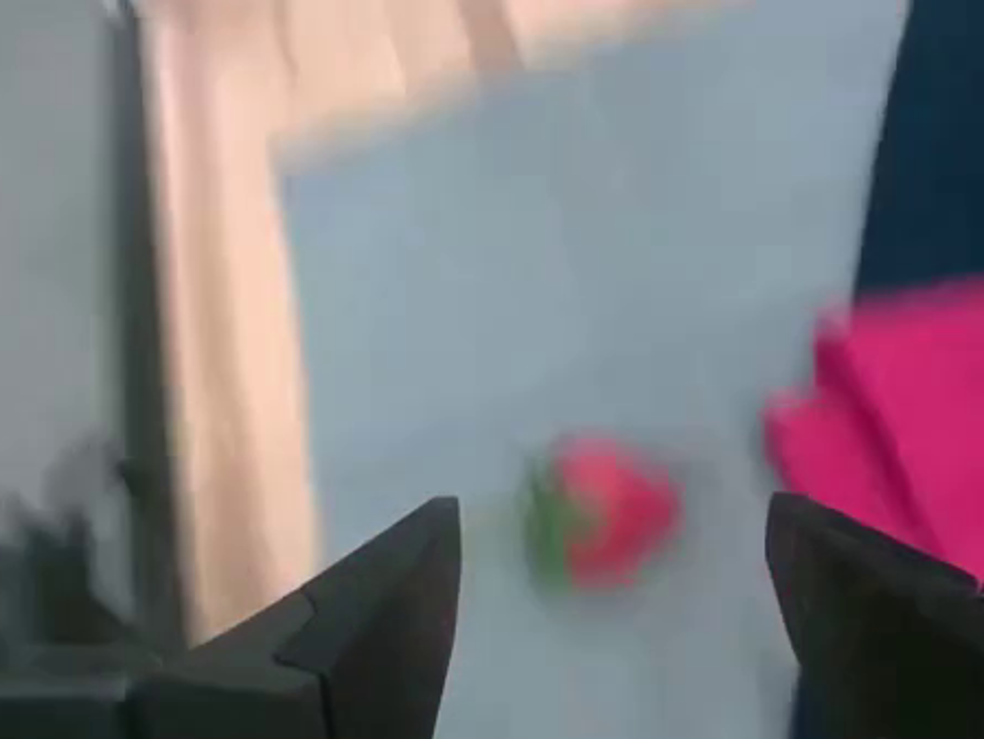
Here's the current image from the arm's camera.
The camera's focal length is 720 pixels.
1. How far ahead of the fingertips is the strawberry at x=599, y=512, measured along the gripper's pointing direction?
Close to 6.2 cm.
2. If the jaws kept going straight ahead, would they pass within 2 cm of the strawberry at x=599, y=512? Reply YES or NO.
NO.
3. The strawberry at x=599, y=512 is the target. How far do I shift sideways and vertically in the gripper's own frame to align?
Move 0.2 cm to the right and 3.3 cm down.
